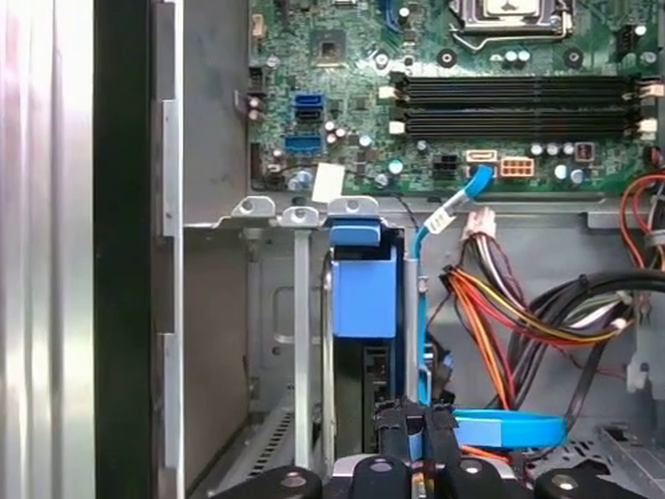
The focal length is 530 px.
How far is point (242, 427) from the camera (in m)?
0.308
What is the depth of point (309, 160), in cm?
32.5
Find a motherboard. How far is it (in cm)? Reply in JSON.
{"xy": [435, 42], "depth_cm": 32.2}
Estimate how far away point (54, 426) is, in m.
0.352
